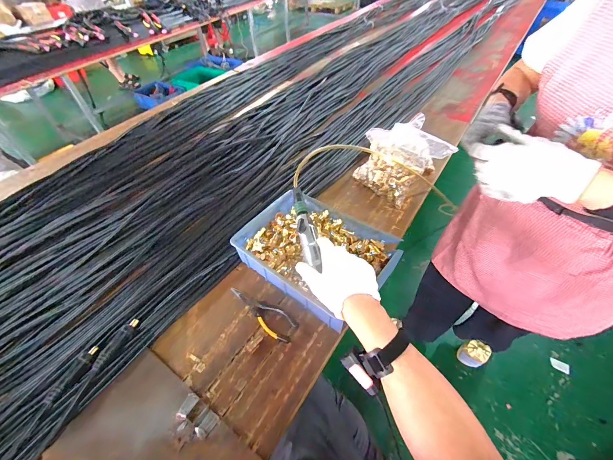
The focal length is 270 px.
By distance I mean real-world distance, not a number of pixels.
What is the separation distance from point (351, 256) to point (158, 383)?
0.398 meters

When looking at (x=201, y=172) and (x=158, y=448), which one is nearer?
(x=158, y=448)

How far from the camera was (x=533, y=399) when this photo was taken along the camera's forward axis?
40.45 inches

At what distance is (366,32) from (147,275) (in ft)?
6.142

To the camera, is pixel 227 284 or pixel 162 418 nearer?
pixel 162 418

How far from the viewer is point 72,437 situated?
0.409m

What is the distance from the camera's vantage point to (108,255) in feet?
2.088

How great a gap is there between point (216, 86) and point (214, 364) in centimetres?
121.4

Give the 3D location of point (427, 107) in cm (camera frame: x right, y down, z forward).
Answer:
(45.6, -46.3, 102.6)

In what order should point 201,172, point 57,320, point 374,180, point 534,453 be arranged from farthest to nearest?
point 534,453 > point 201,172 > point 374,180 > point 57,320

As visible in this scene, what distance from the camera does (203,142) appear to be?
939mm

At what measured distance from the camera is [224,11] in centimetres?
225.6

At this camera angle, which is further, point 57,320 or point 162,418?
point 57,320

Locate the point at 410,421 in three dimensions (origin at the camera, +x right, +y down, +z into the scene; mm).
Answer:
(141, 261, 371)

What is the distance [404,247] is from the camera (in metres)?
1.437

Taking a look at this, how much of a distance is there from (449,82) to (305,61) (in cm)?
70.4

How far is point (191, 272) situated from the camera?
59.8cm

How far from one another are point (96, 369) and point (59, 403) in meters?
0.062

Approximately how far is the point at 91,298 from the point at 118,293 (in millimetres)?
55

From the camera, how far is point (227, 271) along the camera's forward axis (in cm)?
60.5

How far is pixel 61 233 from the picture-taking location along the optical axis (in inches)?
26.64

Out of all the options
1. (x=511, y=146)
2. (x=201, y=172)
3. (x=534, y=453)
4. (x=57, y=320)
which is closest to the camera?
(x=511, y=146)

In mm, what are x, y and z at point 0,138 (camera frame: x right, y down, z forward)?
(-1991, -596, 1771)
